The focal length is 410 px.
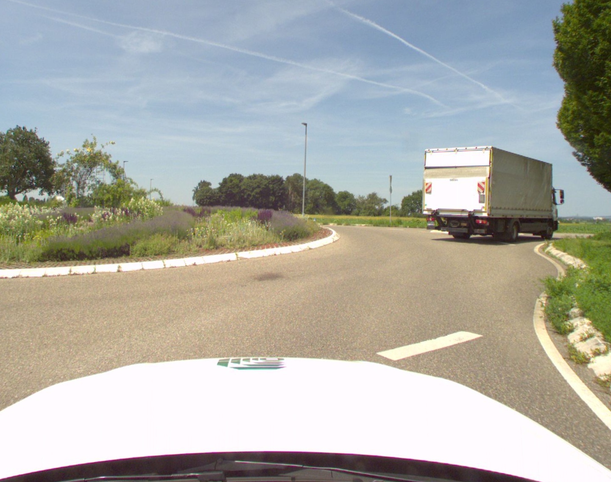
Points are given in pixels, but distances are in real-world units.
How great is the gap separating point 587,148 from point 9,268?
2039 centimetres

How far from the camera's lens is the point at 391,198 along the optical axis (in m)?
32.4

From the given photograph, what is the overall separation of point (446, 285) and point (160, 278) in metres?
5.45

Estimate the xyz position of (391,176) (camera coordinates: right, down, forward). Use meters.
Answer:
(6.29, -4.92, 32.52)

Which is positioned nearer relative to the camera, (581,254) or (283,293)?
(283,293)

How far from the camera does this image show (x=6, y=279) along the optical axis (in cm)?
771

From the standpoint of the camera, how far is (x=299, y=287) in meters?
7.49

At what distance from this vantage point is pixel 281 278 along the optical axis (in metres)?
8.42

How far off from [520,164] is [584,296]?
1372cm

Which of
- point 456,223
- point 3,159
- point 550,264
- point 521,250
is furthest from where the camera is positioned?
point 3,159

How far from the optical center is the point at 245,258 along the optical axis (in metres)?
10.8

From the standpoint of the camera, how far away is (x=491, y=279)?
889cm

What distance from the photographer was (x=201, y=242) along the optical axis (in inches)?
456

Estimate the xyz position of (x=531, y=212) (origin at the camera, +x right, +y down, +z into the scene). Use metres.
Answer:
(9.34, -1.30, 19.11)

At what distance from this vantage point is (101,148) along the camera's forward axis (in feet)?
62.0

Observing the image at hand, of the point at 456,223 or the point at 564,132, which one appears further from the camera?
the point at 564,132

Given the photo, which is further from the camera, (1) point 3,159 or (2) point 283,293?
(1) point 3,159

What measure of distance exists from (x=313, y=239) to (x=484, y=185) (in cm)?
664

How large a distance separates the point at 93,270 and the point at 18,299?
2333 millimetres

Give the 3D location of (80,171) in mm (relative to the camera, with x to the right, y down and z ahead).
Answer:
(-10926, -3277, 18266)

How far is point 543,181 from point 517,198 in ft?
10.7

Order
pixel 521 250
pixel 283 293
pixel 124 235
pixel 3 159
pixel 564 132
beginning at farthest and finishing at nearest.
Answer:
1. pixel 3 159
2. pixel 564 132
3. pixel 521 250
4. pixel 124 235
5. pixel 283 293

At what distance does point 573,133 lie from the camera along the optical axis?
18495 millimetres
